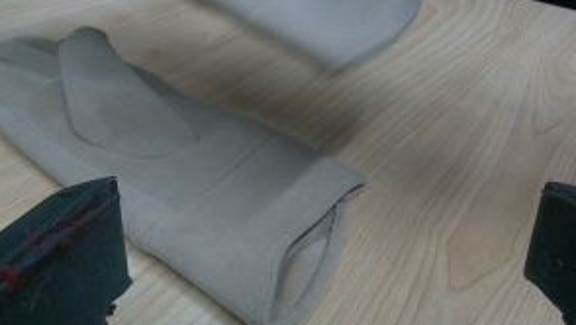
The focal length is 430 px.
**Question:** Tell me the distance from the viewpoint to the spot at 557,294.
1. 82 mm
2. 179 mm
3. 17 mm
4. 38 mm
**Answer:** 1. 82 mm

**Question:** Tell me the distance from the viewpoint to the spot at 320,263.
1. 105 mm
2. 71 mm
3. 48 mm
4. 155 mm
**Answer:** 4. 155 mm

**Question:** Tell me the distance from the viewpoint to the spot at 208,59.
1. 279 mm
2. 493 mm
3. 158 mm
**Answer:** 1. 279 mm

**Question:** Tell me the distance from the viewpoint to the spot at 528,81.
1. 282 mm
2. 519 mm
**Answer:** 1. 282 mm

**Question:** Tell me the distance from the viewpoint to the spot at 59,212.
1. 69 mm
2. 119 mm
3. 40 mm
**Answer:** 1. 69 mm

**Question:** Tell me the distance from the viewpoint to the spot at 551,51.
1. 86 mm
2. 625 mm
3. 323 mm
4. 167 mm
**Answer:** 3. 323 mm

